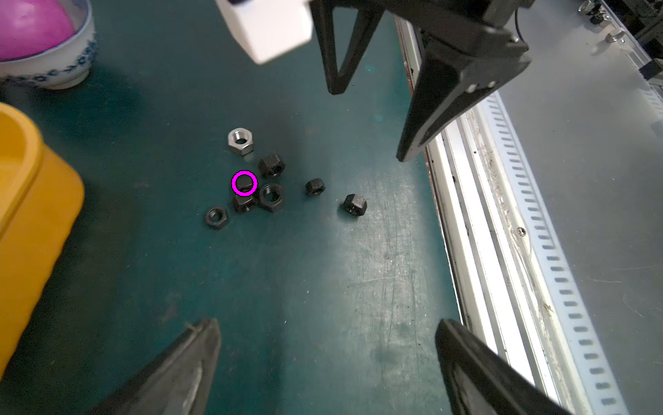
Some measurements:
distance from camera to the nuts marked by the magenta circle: 21.3 centimetres
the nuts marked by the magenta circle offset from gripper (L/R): 7.6 centimetres to the left
